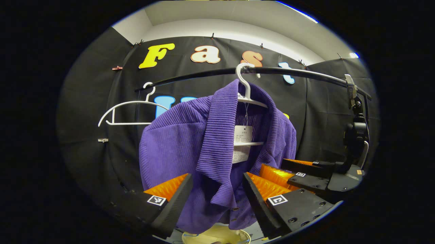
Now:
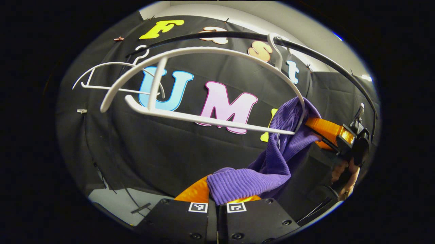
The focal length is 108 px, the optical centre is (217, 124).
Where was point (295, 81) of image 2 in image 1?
[292, 81]
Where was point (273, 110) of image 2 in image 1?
hidden
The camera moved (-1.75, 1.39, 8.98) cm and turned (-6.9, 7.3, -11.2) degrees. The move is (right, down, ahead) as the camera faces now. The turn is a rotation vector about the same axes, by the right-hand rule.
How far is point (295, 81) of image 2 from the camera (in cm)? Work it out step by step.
Match in image 1: (292, 81)
Lens distortion: too large to triangulate
Estimated depth ≈ 68.0 cm
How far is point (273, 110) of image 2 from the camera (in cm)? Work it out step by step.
Match in image 1: hidden, so can't triangulate
Estimated depth ≈ 66.2 cm
